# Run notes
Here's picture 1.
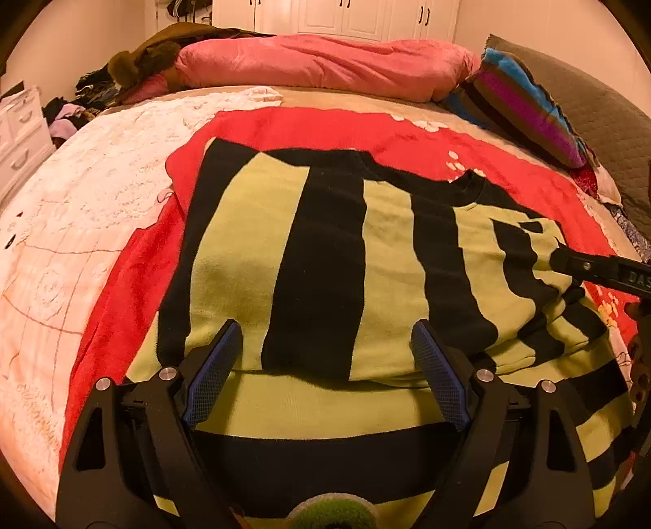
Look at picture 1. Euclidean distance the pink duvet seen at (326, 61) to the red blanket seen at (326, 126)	391 mm
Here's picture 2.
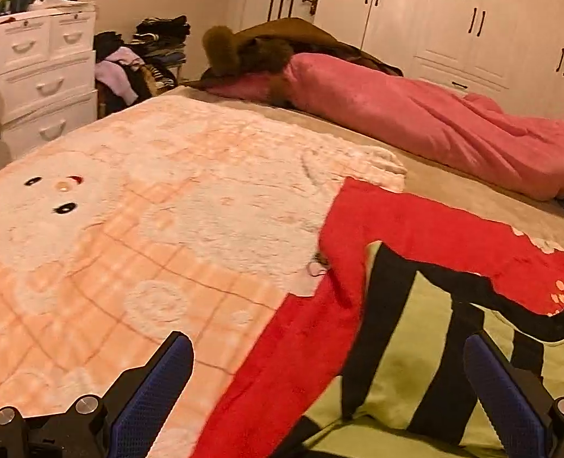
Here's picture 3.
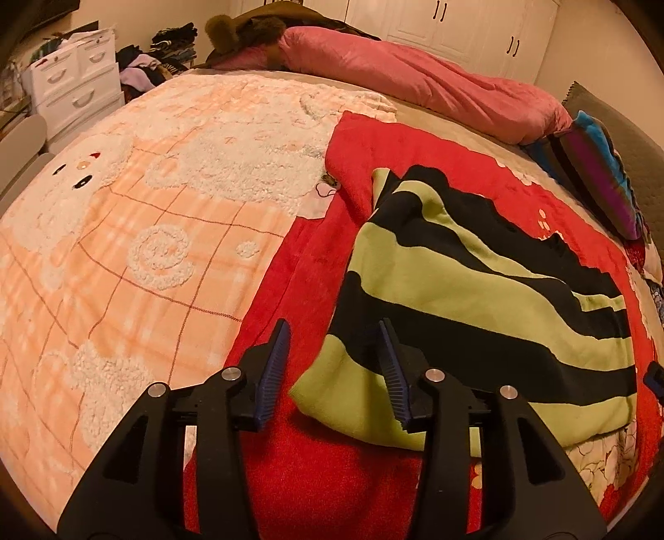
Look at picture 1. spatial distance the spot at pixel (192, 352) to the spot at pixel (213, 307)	27 mm
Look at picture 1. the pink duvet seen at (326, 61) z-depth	500 mm
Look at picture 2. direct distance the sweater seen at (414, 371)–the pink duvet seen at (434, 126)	653 mm
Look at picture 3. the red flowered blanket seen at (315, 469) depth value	95 mm
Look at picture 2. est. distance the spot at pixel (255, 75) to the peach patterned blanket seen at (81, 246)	753 mm
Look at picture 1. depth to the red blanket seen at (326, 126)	298 mm
